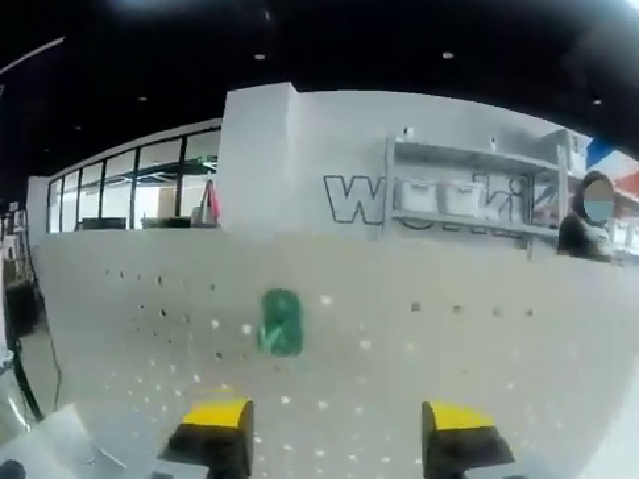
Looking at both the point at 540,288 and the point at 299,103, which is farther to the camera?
the point at 299,103

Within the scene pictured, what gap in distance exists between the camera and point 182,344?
0.182 metres

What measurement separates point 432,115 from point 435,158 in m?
0.604

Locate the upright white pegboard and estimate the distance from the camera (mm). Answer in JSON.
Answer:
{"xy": [423, 386], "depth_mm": 147}

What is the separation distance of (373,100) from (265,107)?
1085 mm

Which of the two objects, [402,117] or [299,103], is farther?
[299,103]

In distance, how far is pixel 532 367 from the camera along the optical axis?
5.14 inches

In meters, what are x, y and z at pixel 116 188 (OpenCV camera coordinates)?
(-3.579, -1.014, 3.918)

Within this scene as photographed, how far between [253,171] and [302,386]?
2.668 m

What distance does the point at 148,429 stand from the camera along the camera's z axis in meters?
0.207

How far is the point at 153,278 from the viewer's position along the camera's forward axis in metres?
0.184

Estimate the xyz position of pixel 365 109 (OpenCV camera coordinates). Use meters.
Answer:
(0.444, -1.324, 2.577)

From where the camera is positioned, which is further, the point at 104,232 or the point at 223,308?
the point at 104,232

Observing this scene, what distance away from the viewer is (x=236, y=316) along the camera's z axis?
0.169 meters

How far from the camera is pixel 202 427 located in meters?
0.075

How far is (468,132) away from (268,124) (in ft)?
6.487

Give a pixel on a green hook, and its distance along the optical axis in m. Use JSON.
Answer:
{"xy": [281, 321], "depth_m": 0.163}

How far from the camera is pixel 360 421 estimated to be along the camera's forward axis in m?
0.157

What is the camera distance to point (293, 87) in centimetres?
263.1
